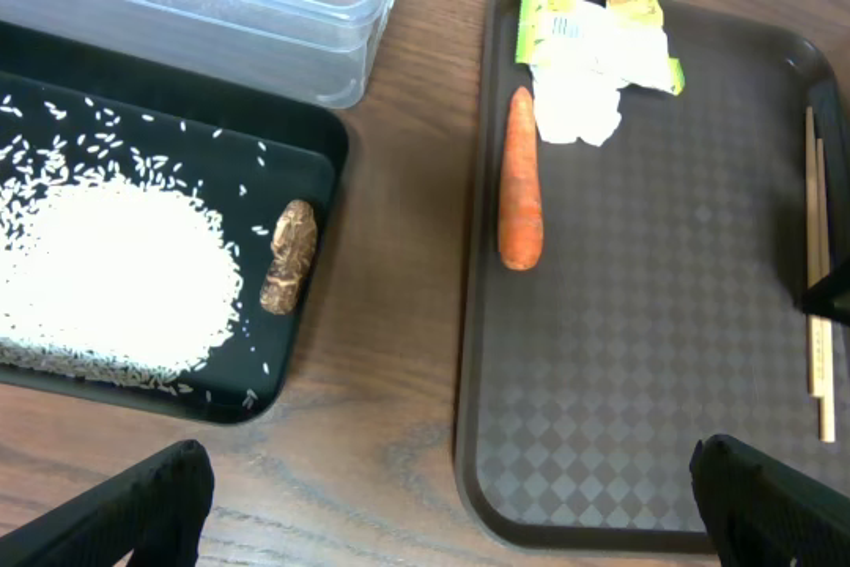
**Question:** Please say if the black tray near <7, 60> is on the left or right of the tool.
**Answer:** left

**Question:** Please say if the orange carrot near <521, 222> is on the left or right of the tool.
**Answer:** right

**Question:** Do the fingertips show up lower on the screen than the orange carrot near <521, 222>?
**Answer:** yes

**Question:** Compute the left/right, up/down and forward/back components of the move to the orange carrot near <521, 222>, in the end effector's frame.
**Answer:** right by 4.2 centimetres / down by 3.3 centimetres / forward by 23.0 centimetres

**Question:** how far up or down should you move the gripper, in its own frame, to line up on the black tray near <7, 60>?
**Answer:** up by 5.8 centimetres

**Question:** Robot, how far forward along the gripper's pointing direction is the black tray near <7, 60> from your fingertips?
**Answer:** 26.7 centimetres

